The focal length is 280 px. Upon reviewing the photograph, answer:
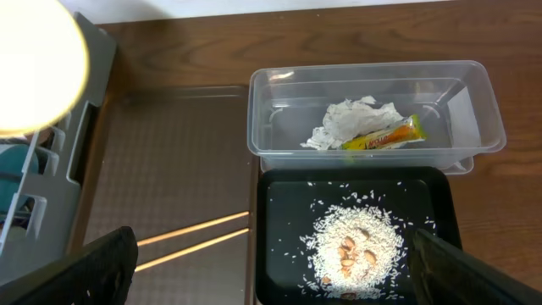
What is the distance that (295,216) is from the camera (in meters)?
0.421

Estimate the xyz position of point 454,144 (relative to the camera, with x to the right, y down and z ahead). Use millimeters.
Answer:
(283, -10, 416)

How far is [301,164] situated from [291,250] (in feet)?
0.416

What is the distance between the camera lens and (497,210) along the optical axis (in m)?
0.393

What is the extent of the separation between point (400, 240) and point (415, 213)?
4.5 cm

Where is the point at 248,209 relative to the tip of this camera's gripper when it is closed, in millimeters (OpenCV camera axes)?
(-31, 57, 337)

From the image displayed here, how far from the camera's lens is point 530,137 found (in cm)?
42.4

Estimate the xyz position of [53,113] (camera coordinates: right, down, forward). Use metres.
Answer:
(-0.252, -0.044, 0.319)

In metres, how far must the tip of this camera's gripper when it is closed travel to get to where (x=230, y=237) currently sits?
0.345

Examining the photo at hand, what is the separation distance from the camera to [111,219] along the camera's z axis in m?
0.451

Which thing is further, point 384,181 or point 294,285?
point 384,181

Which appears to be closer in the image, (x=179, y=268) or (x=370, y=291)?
(x=370, y=291)

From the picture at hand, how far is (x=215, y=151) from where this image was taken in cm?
47.2

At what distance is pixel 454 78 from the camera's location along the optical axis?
396 millimetres

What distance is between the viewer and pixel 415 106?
450mm

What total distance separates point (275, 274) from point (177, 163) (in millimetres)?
241

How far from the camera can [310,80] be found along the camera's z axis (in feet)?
1.364

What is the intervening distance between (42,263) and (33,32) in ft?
1.082

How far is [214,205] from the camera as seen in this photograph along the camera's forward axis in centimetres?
44.0

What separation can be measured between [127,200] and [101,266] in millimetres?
430

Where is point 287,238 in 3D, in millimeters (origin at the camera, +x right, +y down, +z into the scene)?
(28, 130, 411)

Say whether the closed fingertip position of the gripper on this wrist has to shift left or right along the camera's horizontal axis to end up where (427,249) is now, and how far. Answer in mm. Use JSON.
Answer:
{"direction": "right", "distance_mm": 49}

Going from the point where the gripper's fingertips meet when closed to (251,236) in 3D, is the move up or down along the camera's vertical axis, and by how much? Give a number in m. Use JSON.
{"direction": "down", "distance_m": 0.095}

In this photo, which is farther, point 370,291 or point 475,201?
point 475,201

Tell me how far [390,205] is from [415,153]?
0.098m

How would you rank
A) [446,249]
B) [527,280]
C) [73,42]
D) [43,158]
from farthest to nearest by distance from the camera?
[43,158] → [527,280] → [73,42] → [446,249]

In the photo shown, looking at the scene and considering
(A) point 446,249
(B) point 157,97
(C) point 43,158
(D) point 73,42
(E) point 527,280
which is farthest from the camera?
(B) point 157,97
